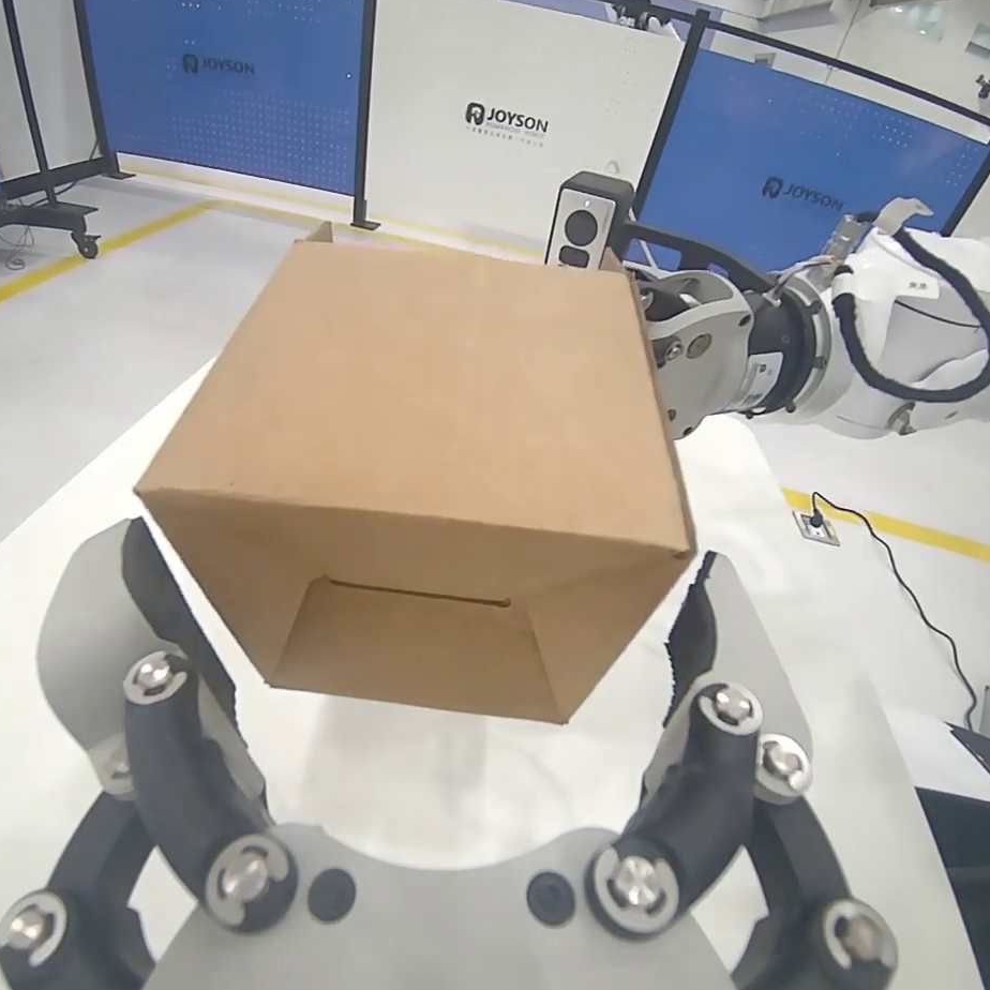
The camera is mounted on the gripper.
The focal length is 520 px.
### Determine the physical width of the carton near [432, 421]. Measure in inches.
Looks like 3.2 inches.

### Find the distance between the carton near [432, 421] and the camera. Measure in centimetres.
Its depth is about 8.5 centimetres.

